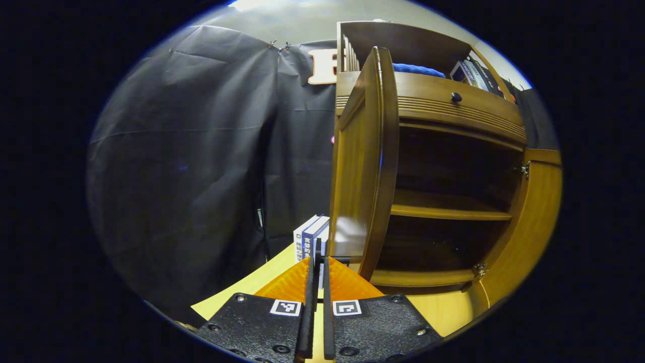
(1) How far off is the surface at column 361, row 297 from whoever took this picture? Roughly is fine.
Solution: 7 cm
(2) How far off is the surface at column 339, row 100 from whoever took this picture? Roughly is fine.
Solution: 18 cm
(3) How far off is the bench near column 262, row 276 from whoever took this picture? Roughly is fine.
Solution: 25 cm
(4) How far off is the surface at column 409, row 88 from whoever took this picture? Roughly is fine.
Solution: 15 cm
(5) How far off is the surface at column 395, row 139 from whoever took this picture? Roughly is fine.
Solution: 9 cm
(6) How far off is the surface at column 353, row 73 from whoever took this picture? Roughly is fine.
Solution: 17 cm
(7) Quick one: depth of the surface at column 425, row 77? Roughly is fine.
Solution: 14 cm
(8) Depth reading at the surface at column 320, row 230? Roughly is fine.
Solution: 24 cm
